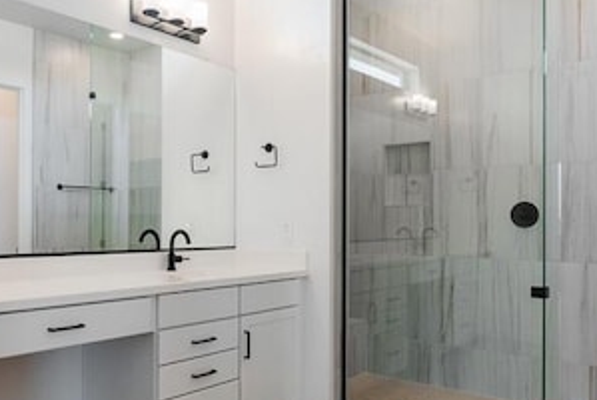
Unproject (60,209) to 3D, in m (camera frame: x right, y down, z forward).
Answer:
(-1.04, 0.04, 2.28)

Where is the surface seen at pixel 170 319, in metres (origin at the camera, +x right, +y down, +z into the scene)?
(-0.52, 0.47, 2.13)

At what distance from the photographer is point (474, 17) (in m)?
3.08

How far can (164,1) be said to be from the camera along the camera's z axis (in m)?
2.78

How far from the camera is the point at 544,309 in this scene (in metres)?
2.69

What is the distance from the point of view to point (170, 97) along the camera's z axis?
2887mm

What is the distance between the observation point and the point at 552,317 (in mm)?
2736

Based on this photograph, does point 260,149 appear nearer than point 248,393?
No

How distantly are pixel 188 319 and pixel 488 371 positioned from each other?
5.46 ft

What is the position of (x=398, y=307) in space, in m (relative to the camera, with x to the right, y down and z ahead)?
(0.52, 0.59, 3.13)

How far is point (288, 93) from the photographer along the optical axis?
3.11 metres

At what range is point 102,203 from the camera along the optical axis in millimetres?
2470

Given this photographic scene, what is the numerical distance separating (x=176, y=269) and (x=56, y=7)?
1.35m

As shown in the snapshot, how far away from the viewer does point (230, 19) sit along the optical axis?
3.29 meters

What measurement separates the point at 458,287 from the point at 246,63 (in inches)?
67.2

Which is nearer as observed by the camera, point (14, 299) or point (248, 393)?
point (14, 299)

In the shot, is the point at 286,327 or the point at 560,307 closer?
the point at 286,327

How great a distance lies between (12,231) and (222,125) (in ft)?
4.68

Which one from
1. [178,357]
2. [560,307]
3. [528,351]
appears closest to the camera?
[178,357]

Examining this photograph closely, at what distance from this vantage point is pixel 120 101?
2.59 meters

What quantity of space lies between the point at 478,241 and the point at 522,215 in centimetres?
28

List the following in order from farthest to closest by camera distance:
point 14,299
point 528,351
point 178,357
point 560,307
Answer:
point 560,307
point 528,351
point 178,357
point 14,299

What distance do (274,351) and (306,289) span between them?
41 cm
